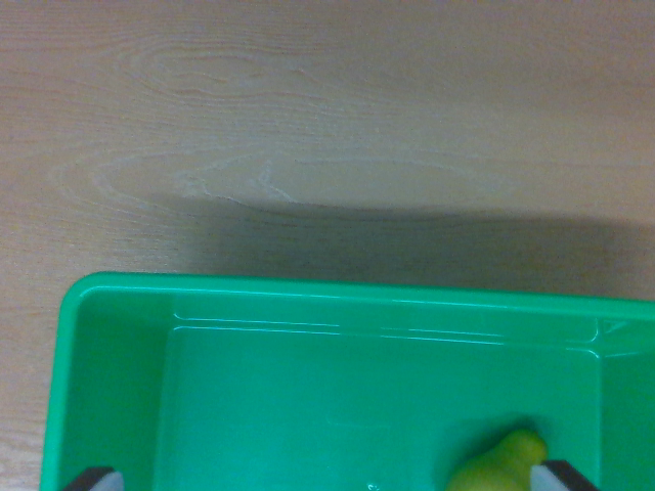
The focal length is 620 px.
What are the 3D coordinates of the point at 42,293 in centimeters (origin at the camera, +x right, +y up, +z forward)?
(-23.5, -3.3, 51.3)

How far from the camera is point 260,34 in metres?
0.531

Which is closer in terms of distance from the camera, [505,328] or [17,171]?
[505,328]

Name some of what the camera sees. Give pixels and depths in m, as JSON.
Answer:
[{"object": "light wooden table", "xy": [328, 124], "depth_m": 0.520}, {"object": "green plastic bin", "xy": [114, 297], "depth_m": 0.392}, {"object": "yellow-green fruit", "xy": [495, 465], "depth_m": 0.138}]

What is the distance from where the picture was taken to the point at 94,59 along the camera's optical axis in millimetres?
534

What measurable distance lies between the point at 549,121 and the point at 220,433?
365 mm

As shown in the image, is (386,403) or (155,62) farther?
(155,62)

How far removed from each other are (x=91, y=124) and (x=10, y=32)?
11.0cm

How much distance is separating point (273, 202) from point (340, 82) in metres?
0.115

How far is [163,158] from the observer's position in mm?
522

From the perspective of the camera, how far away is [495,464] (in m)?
0.138

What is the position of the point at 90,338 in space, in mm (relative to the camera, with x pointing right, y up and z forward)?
(-152, -54, 396)

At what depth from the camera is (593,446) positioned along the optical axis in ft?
1.590

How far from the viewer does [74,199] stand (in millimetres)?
520

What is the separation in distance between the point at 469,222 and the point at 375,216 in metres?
0.076

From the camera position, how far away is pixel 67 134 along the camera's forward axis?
0.527 m

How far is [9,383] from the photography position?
50.6 cm
